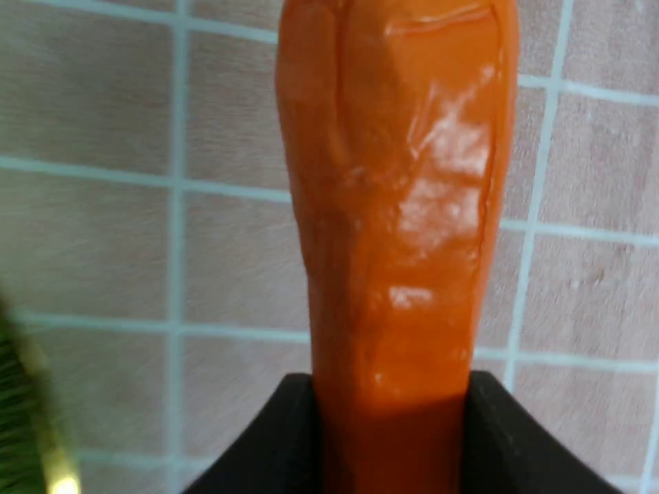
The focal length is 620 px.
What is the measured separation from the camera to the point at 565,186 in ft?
0.673

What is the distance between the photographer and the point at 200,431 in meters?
0.197

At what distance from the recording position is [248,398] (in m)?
0.197

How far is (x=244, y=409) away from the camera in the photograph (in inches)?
7.78

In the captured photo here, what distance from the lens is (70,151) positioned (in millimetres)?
184

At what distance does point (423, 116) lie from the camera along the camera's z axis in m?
0.079

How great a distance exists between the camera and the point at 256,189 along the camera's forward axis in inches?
7.43

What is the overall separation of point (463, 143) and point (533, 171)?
13.1cm

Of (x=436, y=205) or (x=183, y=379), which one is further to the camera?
(x=183, y=379)

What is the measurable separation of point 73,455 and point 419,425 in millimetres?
139

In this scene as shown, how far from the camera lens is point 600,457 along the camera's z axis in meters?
0.218

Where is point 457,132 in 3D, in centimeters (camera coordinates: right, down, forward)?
(1.7, -1.5, 8.1)

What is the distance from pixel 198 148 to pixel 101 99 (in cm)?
2.9

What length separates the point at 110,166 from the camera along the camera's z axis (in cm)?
18.6

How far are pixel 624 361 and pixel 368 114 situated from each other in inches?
7.02

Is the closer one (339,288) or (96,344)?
(339,288)

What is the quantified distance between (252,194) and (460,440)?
0.110 meters

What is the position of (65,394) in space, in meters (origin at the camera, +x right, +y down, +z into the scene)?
(-0.079, 0.044, 0.192)

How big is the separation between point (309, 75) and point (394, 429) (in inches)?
2.08

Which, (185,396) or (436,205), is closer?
(436,205)

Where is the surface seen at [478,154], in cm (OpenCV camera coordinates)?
(2.0, -1.3, 8.4)
